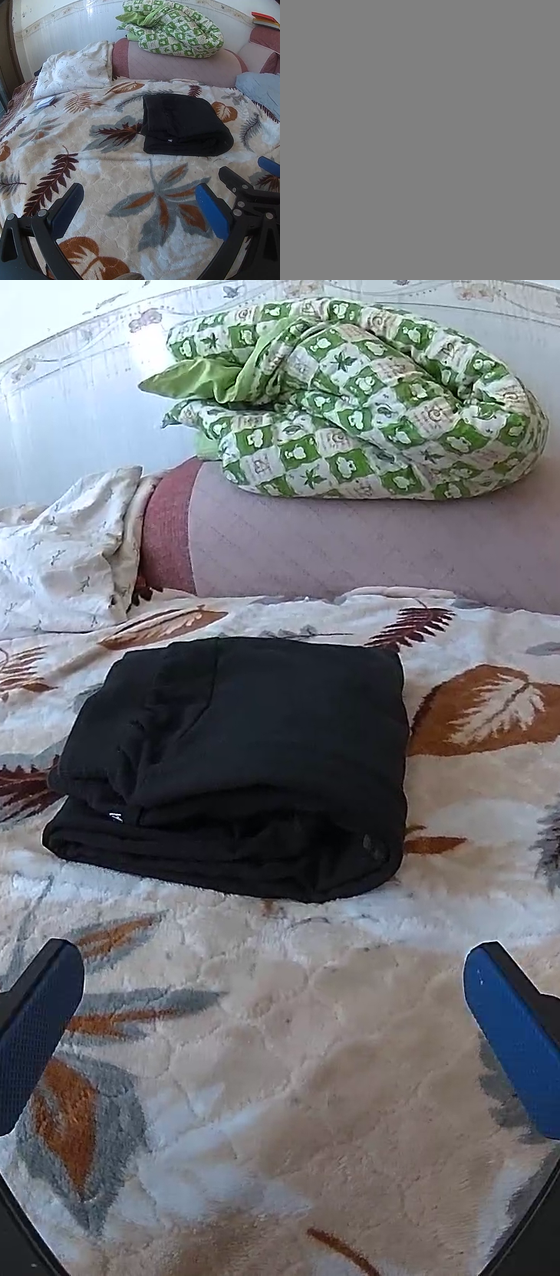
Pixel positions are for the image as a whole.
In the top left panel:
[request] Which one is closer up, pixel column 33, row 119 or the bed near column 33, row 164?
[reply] the bed near column 33, row 164
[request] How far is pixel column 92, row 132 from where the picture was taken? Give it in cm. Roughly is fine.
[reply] ~31 centimeters
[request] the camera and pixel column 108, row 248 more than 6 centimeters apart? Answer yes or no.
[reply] yes
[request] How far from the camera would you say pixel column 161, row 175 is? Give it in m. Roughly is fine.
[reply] ~0.22 meters
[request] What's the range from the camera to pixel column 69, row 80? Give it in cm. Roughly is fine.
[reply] ~46 centimeters
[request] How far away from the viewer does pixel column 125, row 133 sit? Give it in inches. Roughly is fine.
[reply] ~12 inches
